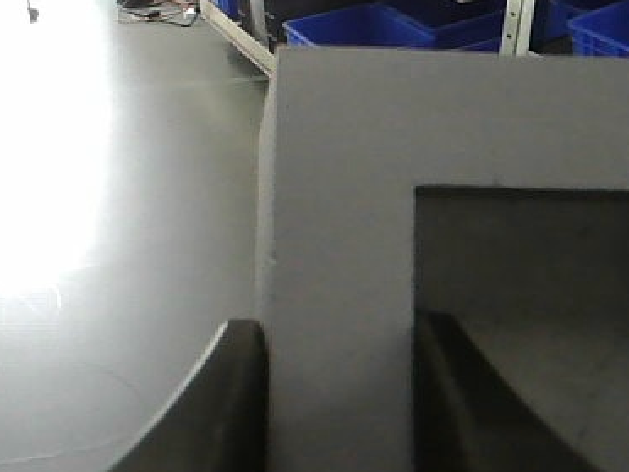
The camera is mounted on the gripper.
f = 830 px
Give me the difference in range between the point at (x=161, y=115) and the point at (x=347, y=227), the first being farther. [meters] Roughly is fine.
Roughly 2.7 metres.
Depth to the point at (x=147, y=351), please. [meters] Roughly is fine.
1.8 metres, roughly.
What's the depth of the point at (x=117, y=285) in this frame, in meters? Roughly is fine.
Somewhere near 2.0 metres.
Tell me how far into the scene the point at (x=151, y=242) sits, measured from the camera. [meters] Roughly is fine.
Maybe 2.1 metres.
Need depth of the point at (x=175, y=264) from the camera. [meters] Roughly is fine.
It's about 2.0 metres away.
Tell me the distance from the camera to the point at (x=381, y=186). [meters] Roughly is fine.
I'd say 0.1 metres.
